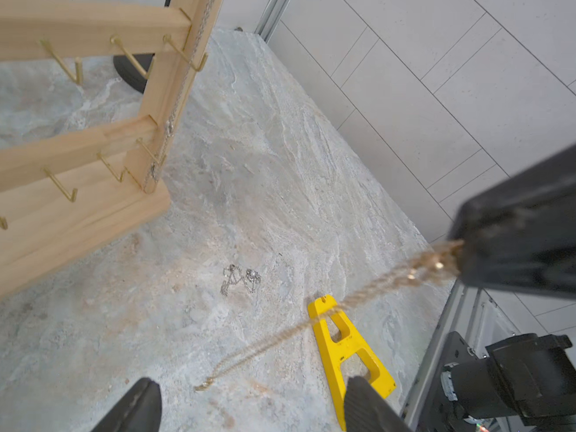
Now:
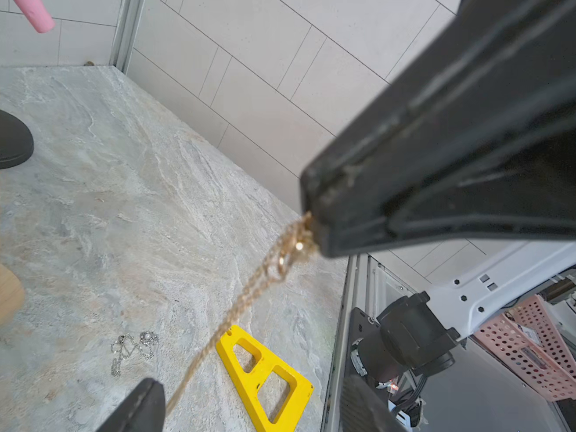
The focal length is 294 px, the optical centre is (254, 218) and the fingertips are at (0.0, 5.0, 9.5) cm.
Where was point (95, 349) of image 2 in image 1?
[211, 267]
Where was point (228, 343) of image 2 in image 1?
[321, 309]
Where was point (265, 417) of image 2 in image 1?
[343, 389]
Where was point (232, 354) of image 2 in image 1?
[323, 320]
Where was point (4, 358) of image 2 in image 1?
[149, 246]
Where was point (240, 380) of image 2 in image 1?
[327, 346]
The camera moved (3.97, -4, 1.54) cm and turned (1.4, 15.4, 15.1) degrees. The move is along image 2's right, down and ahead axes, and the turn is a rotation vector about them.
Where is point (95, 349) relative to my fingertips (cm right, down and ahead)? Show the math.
Same point in image 1: (211, 267)
Lens distortion: small, but non-square pixels can throw off triangulation
Depth by eye ≈ 28.8 cm
Right of the camera ≈ -15.4 cm
Down from the camera ≈ 12.0 cm
From the fingertips = (right, down, depth) − fingertips = (-15.4, 12.0, 28.8) − (0.0, 5.0, 9.5) = (-15.4, 7.0, 19.3) cm
If I closed now, would that point be between the fingertips? no
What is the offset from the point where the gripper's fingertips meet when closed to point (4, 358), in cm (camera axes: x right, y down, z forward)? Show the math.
Same point in image 1: (149, 246)
Lens distortion: small
Without the rotation = (149, 246) rotated by (-1.4, -15.4, -15.1) degrees = (63, 300)
Disparity in x = 63 − 4 = 59 px
Pixels from centre = 63 − 254 = -191 px
Depth = (focal length × move right − pixels from centre × move ahead) / disparity = (294 × 3.97 − (-191) × 1.54) / 59 = (1167.18 − (-294.14)) / 59 = 1461.32 / 59 = 24.8 cm
Right of the camera ≈ -21.1 cm
Down from the camera ≈ 11.0 cm
From the fingertips = (right, down, depth) − fingertips = (-21.1, 11.0, 24.8) − (0.0, 5.0, 9.5) = (-21.1, 6.0, 15.3) cm
If I closed now, would that point be between the fingertips? no
